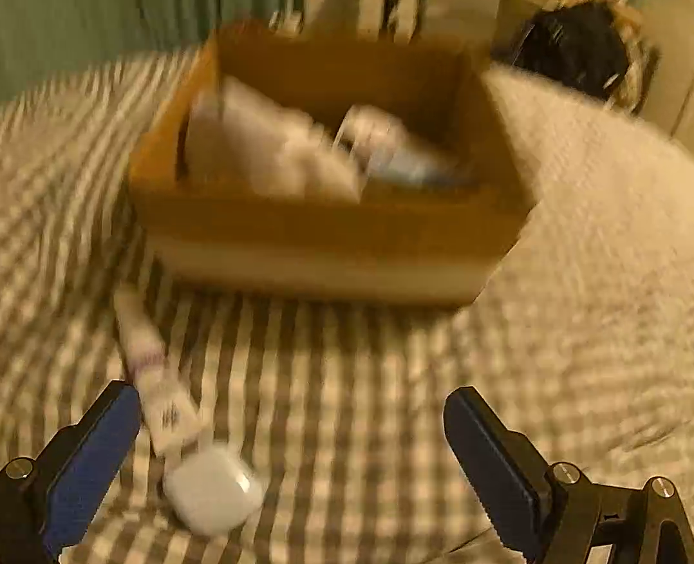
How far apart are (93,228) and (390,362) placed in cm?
24.3

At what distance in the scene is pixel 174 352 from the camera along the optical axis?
0.782 ft

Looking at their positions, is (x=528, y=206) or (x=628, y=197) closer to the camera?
(x=528, y=206)

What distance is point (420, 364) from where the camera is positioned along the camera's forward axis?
247mm

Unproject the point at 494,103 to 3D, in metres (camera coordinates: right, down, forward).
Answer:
(0.102, -0.118, 0.236)

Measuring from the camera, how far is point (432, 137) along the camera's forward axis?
0.361 metres

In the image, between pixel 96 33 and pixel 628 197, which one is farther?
pixel 96 33

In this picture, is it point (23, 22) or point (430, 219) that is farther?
point (23, 22)

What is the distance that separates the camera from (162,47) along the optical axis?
1.814m

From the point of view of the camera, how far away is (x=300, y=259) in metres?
0.221

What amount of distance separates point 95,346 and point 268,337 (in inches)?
4.69

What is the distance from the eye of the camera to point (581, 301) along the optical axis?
0.285 meters

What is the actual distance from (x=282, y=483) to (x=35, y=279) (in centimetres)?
22.4

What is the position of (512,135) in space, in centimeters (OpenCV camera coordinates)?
(10.3, -8.7, 21.7)

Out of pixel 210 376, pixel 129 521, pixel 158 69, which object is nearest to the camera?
pixel 129 521

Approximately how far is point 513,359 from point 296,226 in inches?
6.53

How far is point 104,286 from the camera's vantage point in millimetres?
248

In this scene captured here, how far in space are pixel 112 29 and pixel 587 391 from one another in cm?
206.0

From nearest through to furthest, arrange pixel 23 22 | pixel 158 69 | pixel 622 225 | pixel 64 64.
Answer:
pixel 622 225, pixel 158 69, pixel 23 22, pixel 64 64

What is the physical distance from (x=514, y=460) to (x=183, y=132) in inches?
10.40

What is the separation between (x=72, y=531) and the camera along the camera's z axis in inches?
2.21

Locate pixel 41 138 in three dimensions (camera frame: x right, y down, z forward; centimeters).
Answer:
(-28.2, -13.7, 27.4)

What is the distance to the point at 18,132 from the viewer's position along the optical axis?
26.9 centimetres
